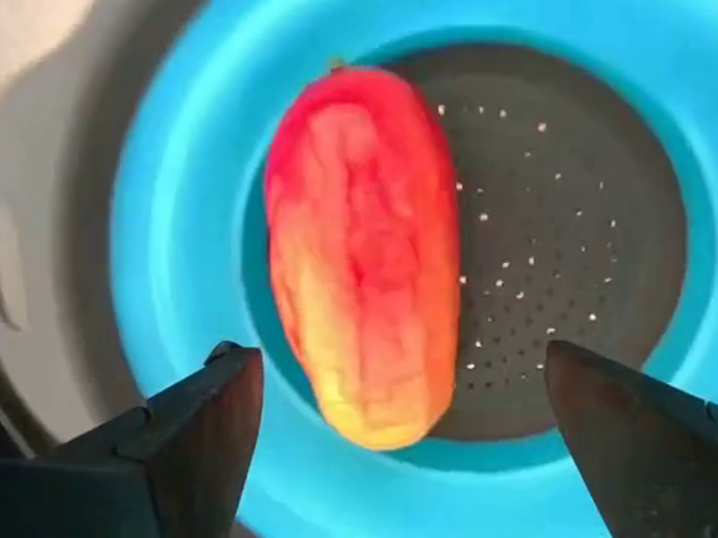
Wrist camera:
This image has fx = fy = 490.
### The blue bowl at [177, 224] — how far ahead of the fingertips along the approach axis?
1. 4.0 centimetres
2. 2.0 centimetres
1

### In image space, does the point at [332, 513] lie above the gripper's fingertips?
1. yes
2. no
2

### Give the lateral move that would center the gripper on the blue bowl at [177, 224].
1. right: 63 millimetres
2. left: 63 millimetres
2

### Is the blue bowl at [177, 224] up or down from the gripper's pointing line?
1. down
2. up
2

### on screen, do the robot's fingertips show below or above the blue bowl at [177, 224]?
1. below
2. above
1

